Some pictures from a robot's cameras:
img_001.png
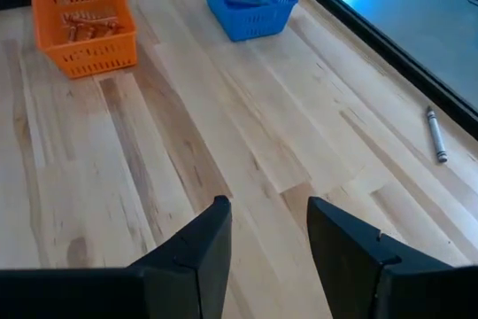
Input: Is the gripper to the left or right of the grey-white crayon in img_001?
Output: Left.
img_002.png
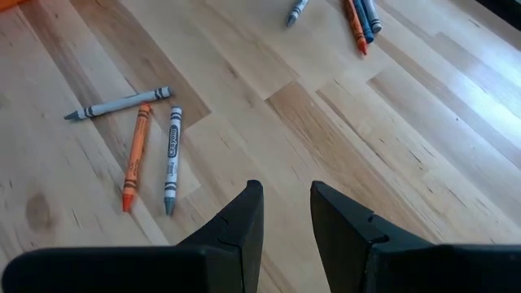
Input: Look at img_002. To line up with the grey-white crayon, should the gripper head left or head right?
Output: Left.
